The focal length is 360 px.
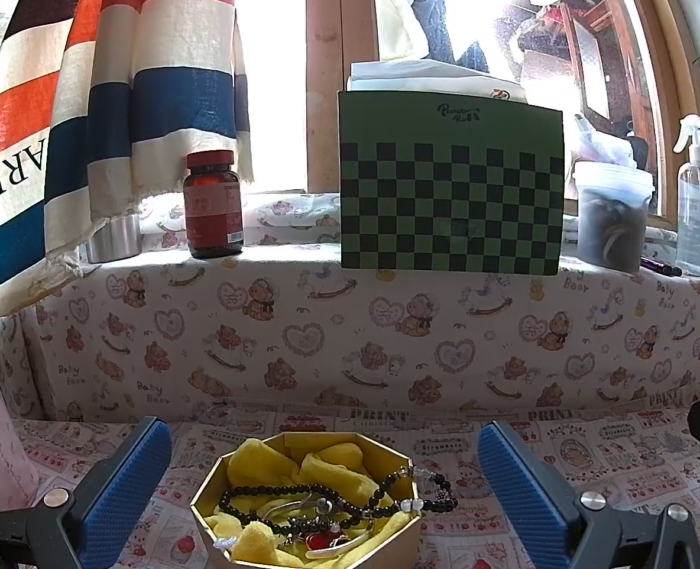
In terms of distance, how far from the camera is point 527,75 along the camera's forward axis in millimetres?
844

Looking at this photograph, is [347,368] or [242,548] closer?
[242,548]

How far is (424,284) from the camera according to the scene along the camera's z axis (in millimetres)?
288

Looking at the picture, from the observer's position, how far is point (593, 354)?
0.952 ft

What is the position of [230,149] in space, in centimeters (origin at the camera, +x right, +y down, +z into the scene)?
(-11.1, -13.0, 31.6)

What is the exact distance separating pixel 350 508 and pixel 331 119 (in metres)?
0.41

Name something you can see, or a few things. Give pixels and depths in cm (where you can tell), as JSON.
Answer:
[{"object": "green checkered box", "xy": [450, 192], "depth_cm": 24.6}, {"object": "striped curtain", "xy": [45, 98], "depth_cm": 25.4}, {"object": "lidded plastic tub", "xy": [610, 213], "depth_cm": 28.8}, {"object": "brown pill bottle", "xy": [213, 204], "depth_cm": 31.0}, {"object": "clear spray bottle", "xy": [697, 204]}, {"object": "silver bangle", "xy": [342, 547]}]

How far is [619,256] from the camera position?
0.953 ft

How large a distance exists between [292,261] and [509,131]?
0.654ft

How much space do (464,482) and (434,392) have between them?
98mm

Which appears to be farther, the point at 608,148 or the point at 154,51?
the point at 608,148

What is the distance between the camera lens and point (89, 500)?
5.4cm

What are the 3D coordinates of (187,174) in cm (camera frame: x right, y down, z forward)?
(-15.2, -10.7, 31.0)

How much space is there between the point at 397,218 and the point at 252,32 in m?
0.40

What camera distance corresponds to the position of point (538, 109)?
223 mm

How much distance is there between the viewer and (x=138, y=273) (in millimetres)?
306

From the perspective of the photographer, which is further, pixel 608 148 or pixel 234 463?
pixel 608 148

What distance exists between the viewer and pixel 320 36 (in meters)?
0.39
